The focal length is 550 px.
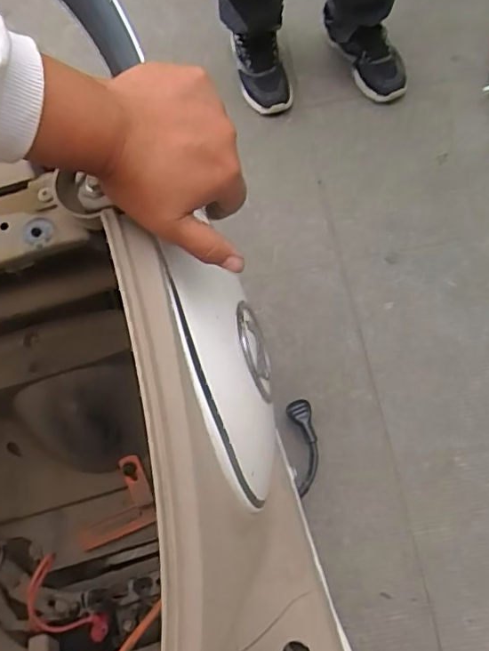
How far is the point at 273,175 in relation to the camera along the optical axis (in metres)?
1.200

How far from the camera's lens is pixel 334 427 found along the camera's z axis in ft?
3.279

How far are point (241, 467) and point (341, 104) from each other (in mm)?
1094

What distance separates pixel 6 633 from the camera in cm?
58.2

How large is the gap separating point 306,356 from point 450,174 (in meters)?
0.517

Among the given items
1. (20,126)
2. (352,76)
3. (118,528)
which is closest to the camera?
(20,126)

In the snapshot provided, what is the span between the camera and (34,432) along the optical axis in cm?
61.5

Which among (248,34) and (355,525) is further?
(248,34)

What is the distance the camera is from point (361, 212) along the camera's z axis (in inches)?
45.15

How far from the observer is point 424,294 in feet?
3.494

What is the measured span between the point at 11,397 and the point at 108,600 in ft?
0.809

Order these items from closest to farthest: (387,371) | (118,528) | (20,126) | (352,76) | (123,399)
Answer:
(20,126), (123,399), (118,528), (387,371), (352,76)

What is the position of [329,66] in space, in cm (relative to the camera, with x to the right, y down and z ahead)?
(20.6, -62.9, 130.7)

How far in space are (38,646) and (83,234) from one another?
0.430m

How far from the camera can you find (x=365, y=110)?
1.256 metres

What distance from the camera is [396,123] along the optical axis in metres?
1.219

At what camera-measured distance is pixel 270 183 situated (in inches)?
46.80

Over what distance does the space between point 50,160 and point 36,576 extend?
481mm

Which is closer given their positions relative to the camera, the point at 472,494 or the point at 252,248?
the point at 472,494

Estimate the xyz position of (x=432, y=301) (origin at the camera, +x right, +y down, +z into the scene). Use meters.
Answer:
(0.367, -0.046, 1.055)

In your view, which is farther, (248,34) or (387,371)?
(248,34)

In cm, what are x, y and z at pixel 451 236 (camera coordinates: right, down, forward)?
(42.3, -18.3, 110.4)

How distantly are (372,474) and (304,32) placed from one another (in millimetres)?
1062
